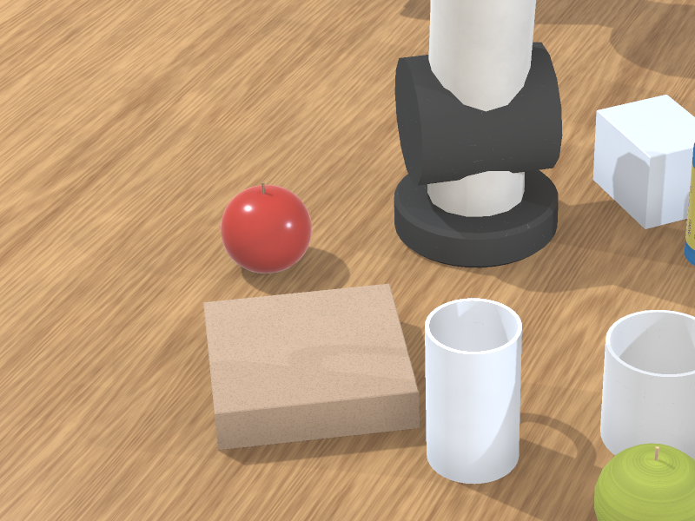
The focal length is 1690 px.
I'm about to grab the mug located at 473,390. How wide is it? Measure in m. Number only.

0.07

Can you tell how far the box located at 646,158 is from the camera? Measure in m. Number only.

1.45

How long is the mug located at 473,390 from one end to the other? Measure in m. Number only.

0.13

